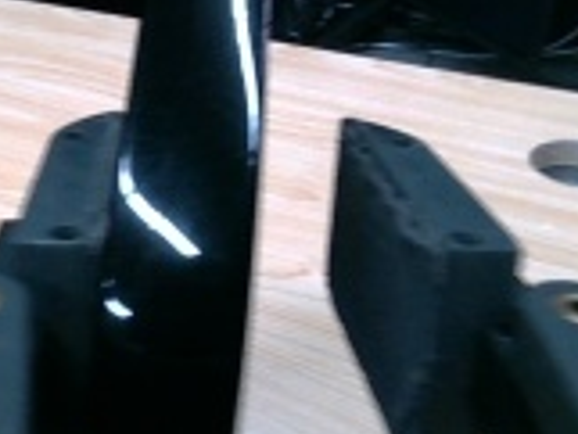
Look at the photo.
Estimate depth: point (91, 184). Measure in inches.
Point (91, 184) sits about 3.3 inches away.
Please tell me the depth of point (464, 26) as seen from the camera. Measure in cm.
The depth is 183.7 centimeters.
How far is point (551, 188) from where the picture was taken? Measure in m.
Approximately 0.429 meters.
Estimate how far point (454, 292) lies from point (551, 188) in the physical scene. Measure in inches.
Just about 14.6 inches.
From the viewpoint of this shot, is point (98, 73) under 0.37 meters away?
no
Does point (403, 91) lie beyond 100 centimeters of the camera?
no
